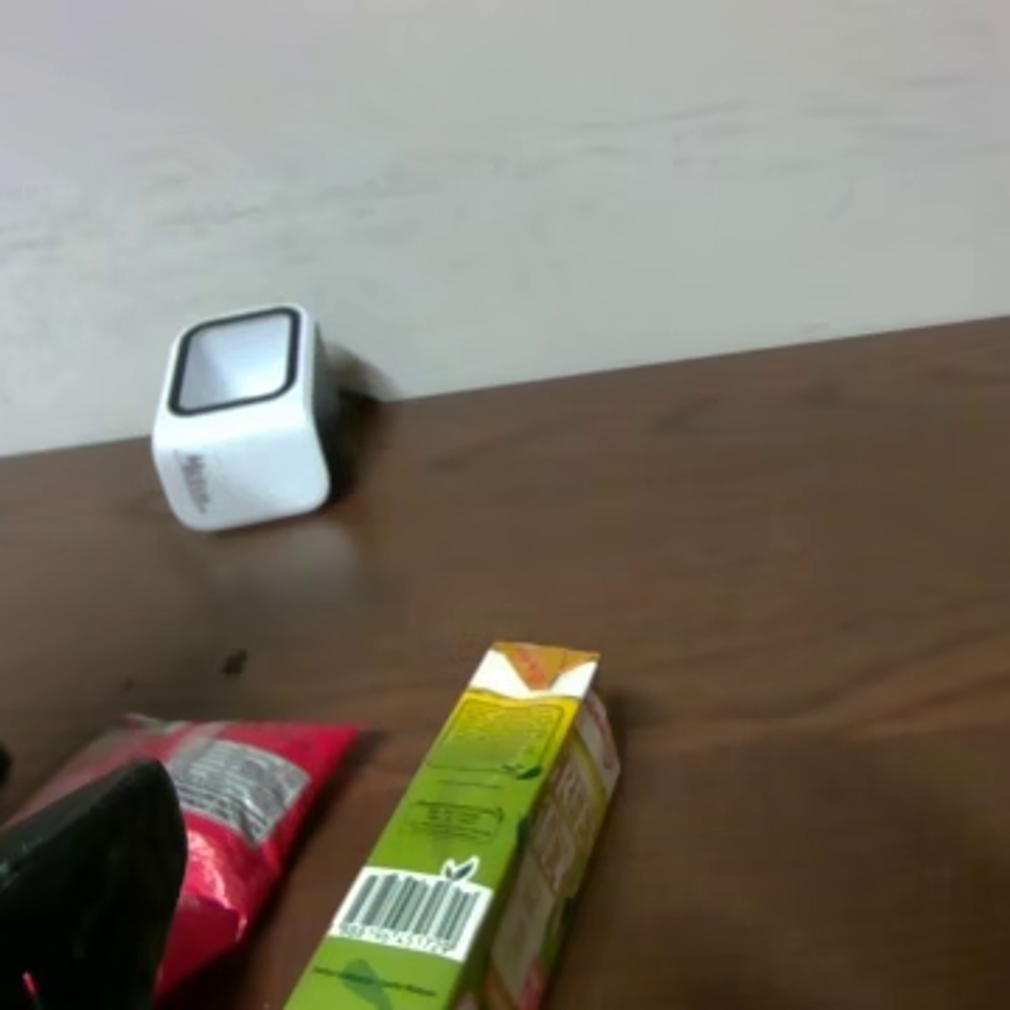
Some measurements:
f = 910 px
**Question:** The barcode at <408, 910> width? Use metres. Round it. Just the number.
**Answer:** 0.02

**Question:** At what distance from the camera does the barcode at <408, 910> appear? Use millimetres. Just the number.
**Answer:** 218

